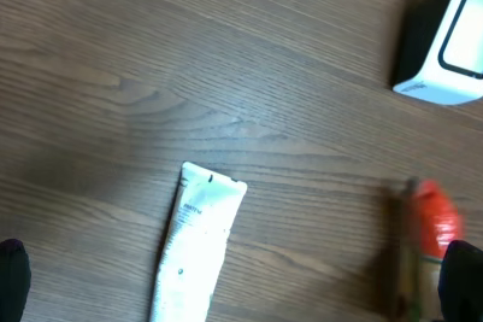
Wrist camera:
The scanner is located 40cm from the end effector's fingertips.
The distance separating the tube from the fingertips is 30cm.
